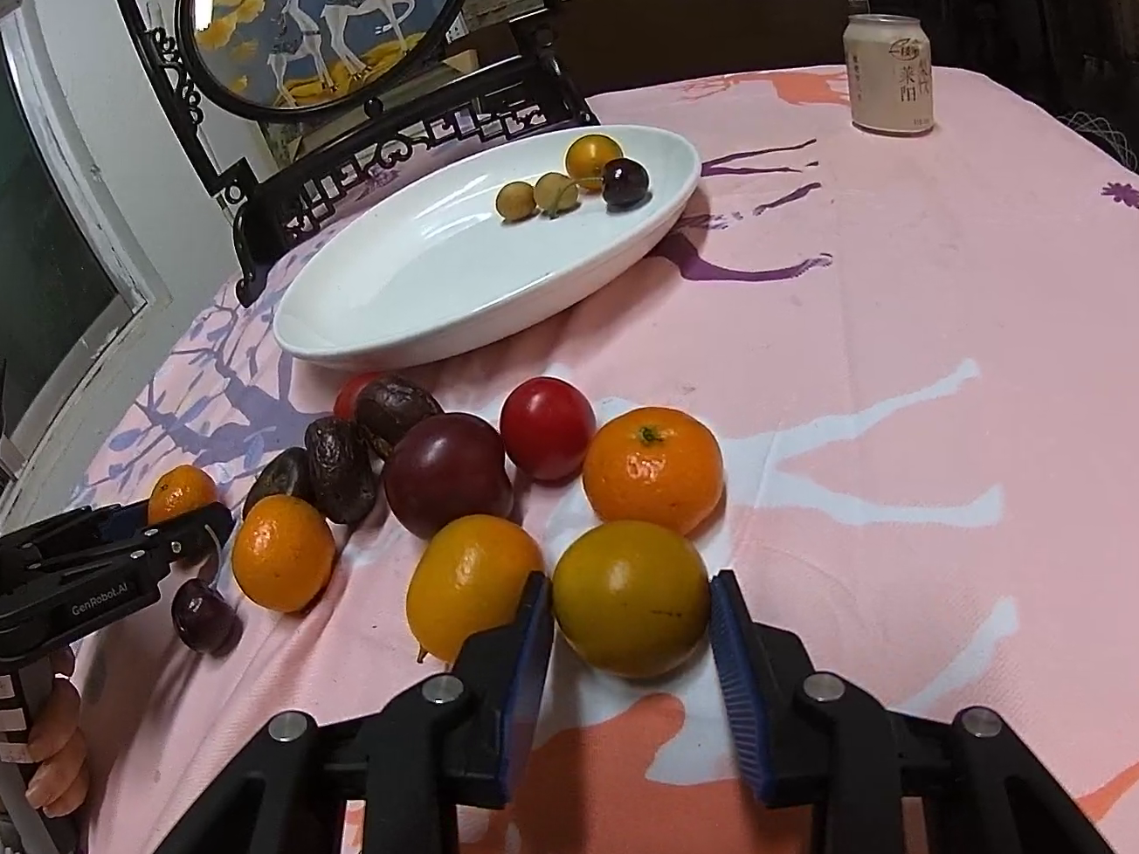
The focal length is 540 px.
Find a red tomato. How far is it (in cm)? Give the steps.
Location: (548, 419)
Edges: (526, 474), (563, 382)
Span in pixels = sqrt((563 - 526)^2 + (474 - 382)^2) = 99 px
Physical span ≈ 3.0 cm
Depth = focal length * physical span / span in pixels = 540 * 3.0 / 99 = 16.4 cm
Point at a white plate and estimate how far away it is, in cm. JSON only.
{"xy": [426, 277], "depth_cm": 29.0}
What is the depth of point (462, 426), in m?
0.151
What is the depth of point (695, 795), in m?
0.101
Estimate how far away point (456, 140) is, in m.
0.455
